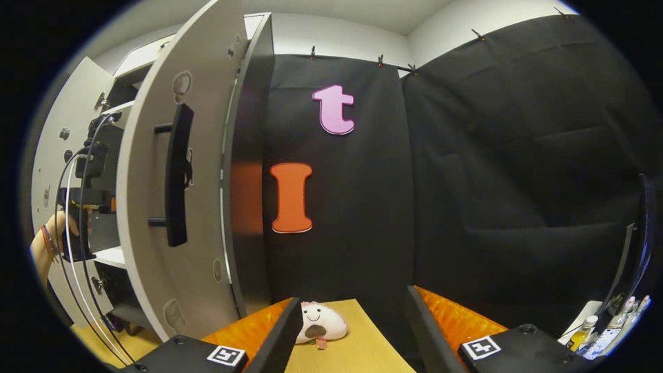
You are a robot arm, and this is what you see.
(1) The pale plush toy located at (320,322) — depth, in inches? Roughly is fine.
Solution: Approximately 21in
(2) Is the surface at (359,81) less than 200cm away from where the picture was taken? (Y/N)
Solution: Y
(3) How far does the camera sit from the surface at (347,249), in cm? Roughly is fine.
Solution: Approximately 88cm
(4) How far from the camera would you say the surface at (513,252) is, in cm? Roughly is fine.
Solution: Approximately 52cm
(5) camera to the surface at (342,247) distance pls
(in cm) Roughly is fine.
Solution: Approximately 87cm
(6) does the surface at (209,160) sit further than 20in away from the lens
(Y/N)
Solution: N
